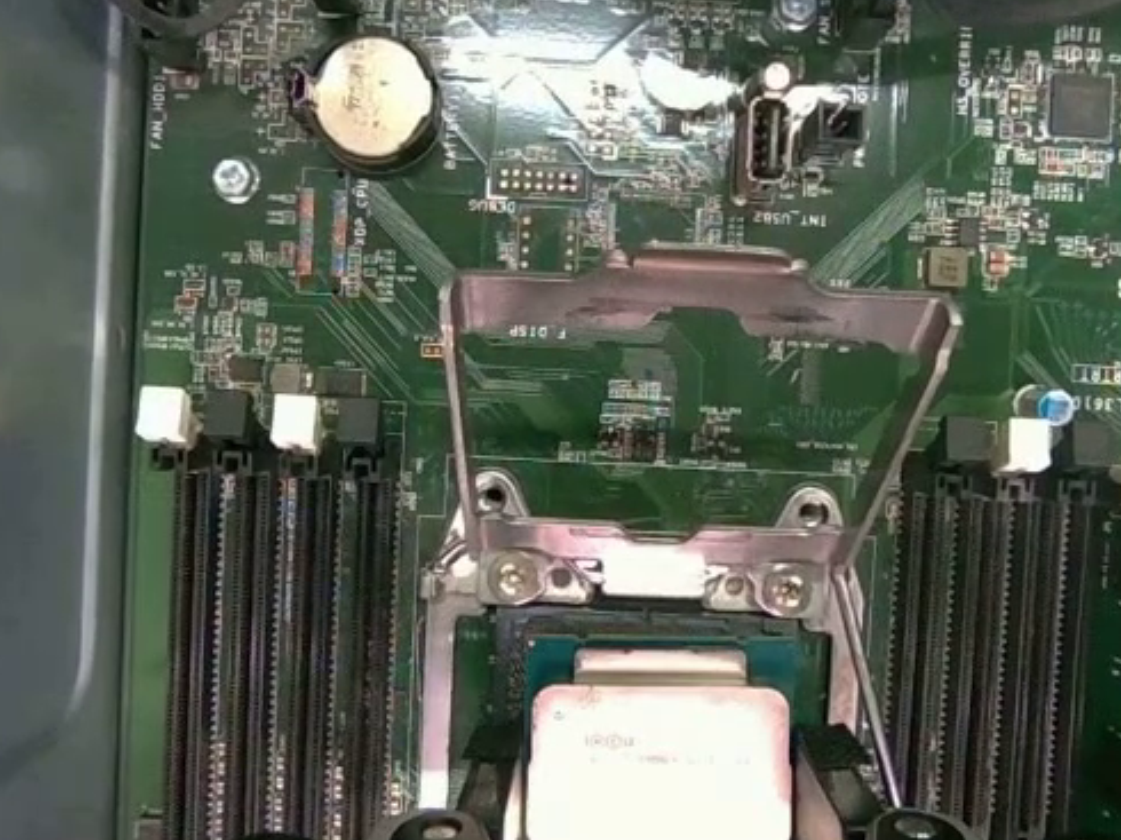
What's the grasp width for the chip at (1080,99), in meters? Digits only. 0.012
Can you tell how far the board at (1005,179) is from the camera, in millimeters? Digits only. 160
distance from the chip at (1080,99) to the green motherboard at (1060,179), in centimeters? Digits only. 1.5
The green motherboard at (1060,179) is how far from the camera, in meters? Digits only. 0.161
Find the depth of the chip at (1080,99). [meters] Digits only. 0.160
